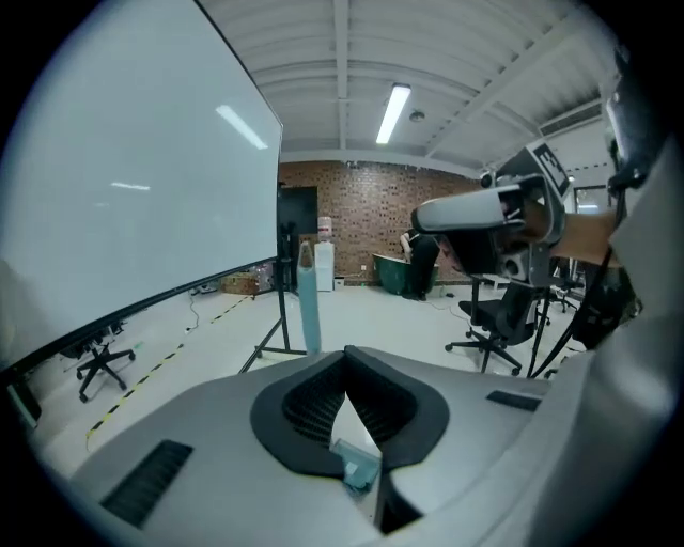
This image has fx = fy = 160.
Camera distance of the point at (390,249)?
293.3 cm
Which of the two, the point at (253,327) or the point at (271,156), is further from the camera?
The point at (253,327)
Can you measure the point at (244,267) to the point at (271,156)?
61.1 cm
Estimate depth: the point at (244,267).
60.1 cm
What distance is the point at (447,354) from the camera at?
111.1 cm
